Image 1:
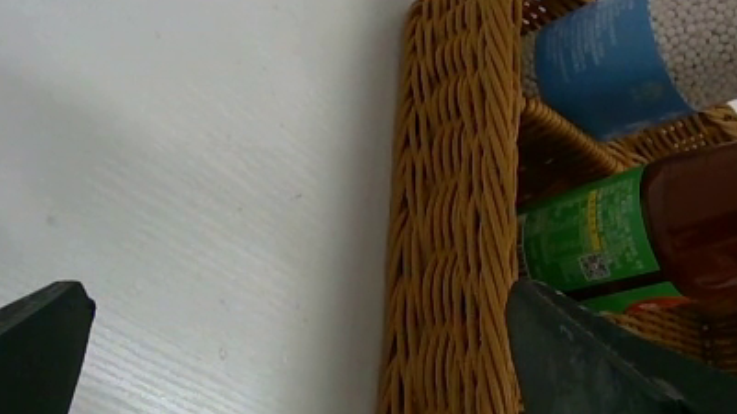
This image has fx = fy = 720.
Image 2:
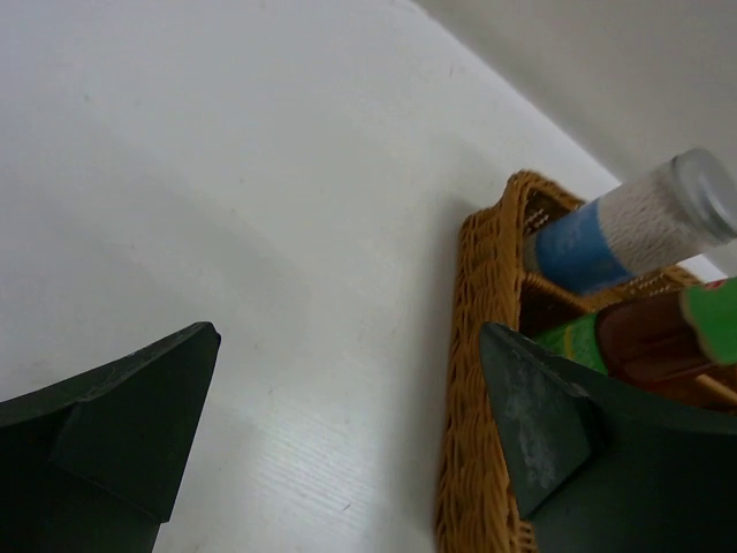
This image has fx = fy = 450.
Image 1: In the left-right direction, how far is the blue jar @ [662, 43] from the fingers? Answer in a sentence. The side offset from the fingertips to the blue jar @ [662, 43] works out to 13.4 centimeters to the right.
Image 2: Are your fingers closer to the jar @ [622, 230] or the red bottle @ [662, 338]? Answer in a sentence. Among the jar @ [622, 230] and the red bottle @ [662, 338], the end effector's fingertips are closer to the red bottle.
